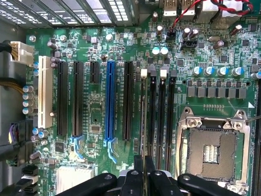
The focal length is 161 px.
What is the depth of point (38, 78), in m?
0.20
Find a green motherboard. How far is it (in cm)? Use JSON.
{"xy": [98, 110], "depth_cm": 19.6}
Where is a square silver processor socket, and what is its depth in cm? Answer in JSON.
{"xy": [212, 147], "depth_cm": 17.8}
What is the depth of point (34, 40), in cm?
20.1
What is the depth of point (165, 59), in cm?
18.3
